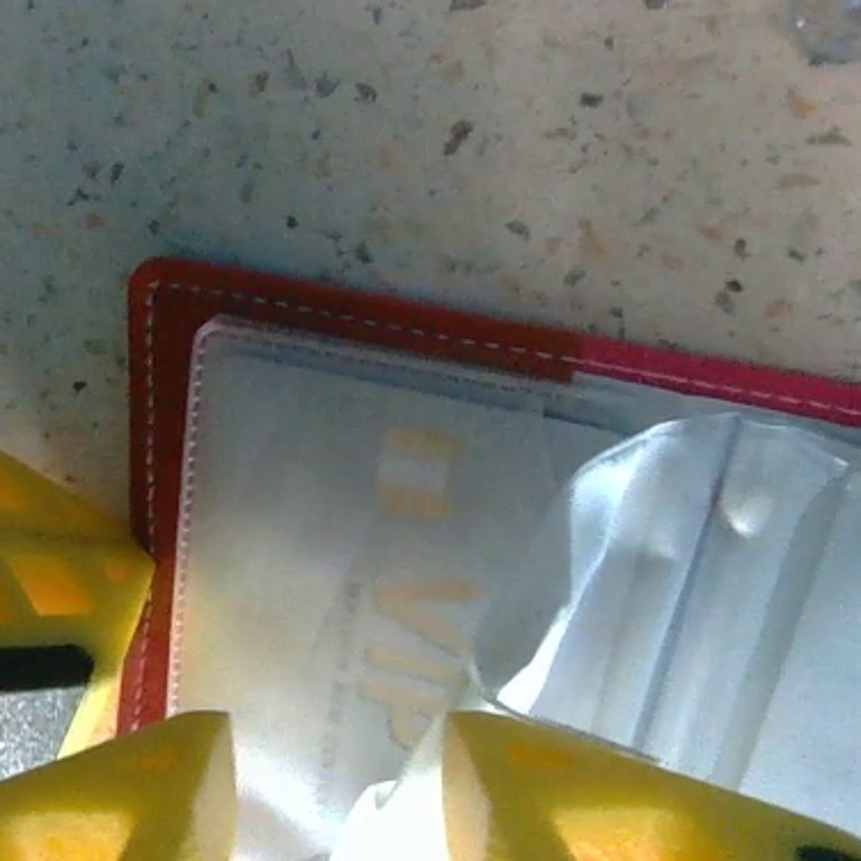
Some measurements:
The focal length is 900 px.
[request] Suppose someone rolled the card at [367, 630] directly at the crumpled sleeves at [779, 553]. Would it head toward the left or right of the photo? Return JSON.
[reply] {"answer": "right"}
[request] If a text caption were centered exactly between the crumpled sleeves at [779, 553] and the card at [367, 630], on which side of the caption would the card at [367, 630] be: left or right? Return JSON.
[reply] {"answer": "left"}
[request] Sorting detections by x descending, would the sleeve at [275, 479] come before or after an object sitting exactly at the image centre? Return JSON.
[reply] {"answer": "after"}
